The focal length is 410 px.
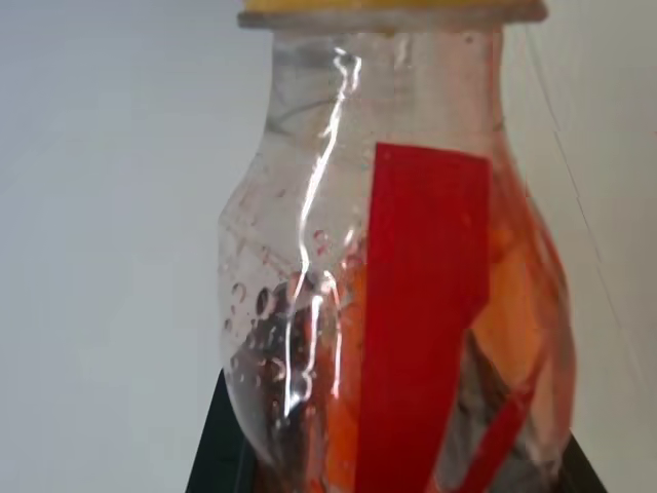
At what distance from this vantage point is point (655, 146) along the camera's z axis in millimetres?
218

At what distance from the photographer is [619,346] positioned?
235 millimetres

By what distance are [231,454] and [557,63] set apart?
0.315 metres

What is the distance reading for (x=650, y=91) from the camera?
22.0cm

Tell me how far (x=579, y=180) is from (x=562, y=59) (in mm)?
85

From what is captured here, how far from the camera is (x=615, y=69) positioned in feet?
0.779

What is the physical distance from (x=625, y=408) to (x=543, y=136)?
0.596 ft

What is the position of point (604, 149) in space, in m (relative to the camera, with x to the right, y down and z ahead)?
(0.168, -0.062, 0.244)

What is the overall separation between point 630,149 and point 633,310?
9.3 centimetres

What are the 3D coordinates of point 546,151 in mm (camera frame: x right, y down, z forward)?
(153, -69, 282)

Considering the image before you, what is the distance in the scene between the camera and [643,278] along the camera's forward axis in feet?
0.734

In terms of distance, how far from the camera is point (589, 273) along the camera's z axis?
250 mm

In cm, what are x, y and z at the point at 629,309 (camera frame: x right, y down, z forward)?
(17.4, 3.4, 23.0)

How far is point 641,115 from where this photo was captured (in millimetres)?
224

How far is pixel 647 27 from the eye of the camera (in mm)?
222

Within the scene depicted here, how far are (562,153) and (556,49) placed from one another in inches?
2.84

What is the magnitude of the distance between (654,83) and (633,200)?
0.210 feet

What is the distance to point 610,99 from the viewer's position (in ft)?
0.787
